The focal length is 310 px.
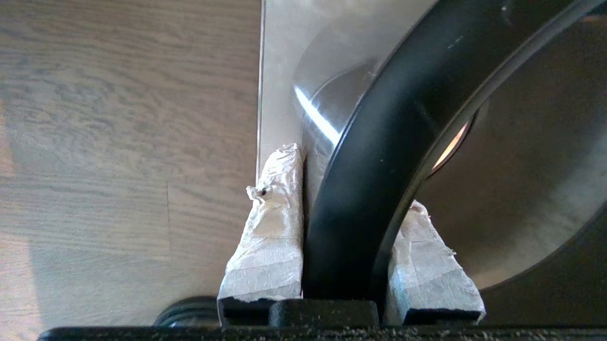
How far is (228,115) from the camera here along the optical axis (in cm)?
42.3

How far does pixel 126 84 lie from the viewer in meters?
0.414

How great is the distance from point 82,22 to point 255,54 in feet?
0.743

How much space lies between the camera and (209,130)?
1.405 ft

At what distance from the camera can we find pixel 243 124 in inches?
16.74

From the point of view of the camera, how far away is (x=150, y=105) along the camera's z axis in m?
0.421

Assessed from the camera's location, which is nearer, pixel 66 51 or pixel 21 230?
pixel 66 51

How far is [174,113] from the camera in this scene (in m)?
0.423

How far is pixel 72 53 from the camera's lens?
0.407 meters

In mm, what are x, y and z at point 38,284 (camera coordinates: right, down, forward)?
(-438, 184, 507)

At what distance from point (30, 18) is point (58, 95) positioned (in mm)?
99

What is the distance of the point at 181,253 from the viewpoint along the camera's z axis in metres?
0.479

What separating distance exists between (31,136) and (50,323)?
328 mm

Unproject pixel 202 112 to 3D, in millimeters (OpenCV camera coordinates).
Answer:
(-139, -84, 422)

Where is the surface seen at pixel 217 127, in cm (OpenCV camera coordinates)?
(-11.9, -6.4, 42.7)

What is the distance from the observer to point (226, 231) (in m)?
0.467

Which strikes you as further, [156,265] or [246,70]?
[156,265]

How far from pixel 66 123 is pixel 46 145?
1.91 inches

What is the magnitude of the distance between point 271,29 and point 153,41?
15.5cm

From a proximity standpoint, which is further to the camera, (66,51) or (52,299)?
(52,299)

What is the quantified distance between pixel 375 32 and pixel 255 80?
16.4cm
